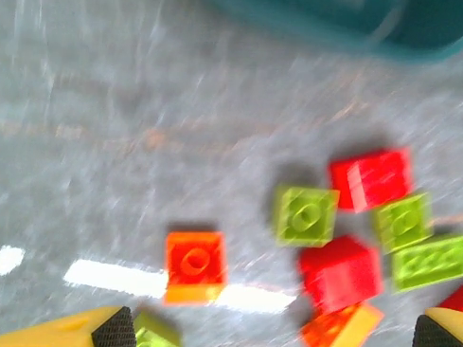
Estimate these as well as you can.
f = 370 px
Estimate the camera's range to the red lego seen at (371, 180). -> Roughly 23.2 cm
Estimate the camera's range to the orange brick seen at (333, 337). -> Roughly 23.4 cm
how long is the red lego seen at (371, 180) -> Roughly 5.0 cm
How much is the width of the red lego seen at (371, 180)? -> Roughly 3.3 cm
